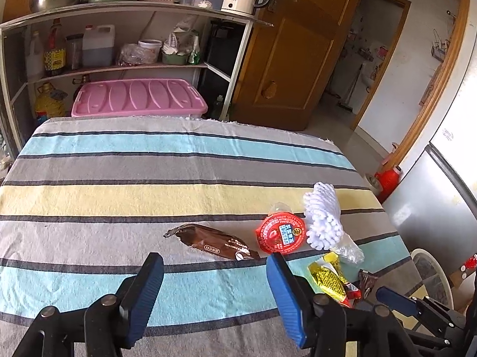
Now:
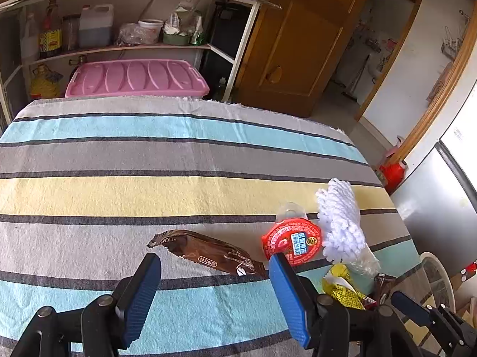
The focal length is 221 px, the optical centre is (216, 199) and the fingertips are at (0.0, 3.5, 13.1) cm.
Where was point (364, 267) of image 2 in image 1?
[348, 256]
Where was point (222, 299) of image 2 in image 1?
[225, 280]
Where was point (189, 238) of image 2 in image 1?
[197, 230]
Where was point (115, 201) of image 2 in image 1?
[134, 204]
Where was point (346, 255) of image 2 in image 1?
[327, 242]
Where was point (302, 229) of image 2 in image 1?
[288, 221]
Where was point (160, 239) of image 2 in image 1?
[173, 231]
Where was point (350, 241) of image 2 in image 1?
[329, 229]
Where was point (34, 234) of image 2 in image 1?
[63, 231]
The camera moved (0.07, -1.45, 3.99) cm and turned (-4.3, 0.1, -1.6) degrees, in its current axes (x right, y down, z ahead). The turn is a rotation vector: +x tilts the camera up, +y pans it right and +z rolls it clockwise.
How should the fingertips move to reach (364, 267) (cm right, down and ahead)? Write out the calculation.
In image 1: (348, 256)
Lens distortion: too large to triangulate
Depth ~ 17.0 cm
Right of the camera ~ 14.2 cm
Down from the camera ~ 6.6 cm
From the fingertips = (right, down, depth) - fingertips = (14.2, 6.6, 17.0) - (0.0, 3.5, 13.1) = (14.2, 3.1, 3.9) cm
Between the fingers? no
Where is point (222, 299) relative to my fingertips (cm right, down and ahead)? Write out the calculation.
In image 1: (225, 280)
Lens distortion: too large to triangulate
Depth ~ 14.2 cm
Right of the camera ~ 0.4 cm
Down from the camera ~ 7.0 cm
From the fingertips = (right, down, depth) - fingertips = (0.4, 7.0, 14.2) - (0.0, 3.5, 13.1) = (0.4, 3.5, 1.1) cm
Between the fingers? no
